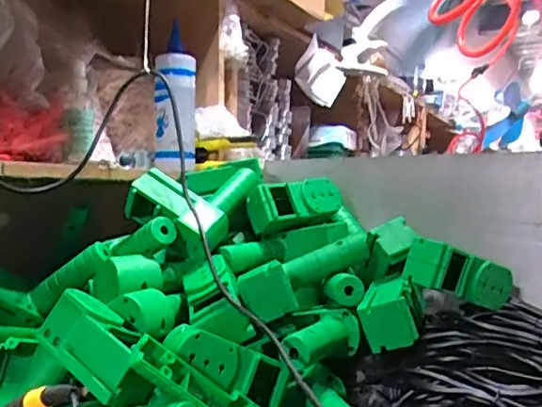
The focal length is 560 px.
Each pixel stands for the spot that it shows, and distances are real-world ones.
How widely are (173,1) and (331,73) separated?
1.675 ft

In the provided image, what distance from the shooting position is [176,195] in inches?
25.53

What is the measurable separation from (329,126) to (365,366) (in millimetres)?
935

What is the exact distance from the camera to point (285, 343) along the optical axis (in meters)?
0.524

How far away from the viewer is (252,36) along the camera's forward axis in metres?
1.057

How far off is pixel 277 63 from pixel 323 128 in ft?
1.282

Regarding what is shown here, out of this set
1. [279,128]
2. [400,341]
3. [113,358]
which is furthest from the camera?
[279,128]

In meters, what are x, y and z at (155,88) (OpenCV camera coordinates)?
(-0.175, -0.175, 0.853)

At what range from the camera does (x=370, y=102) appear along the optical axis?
159.9 centimetres

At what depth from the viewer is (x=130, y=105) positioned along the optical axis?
34.25 inches

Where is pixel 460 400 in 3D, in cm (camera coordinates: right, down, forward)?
(18.4, 19.1, 54.4)

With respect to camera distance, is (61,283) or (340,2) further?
(340,2)

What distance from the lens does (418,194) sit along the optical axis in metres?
0.787

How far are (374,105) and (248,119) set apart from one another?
649 millimetres

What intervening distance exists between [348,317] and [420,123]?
1.539 metres

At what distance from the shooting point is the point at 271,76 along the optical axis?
1.115 m

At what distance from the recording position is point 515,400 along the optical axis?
520mm

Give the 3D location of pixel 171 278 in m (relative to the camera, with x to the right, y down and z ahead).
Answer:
(-0.112, 0.085, 0.636)

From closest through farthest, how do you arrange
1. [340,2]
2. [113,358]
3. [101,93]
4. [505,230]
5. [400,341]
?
[113,358] → [400,341] → [505,230] → [101,93] → [340,2]

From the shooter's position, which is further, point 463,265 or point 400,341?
point 463,265

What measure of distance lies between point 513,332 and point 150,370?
0.353 m

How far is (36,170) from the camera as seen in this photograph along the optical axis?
0.592m
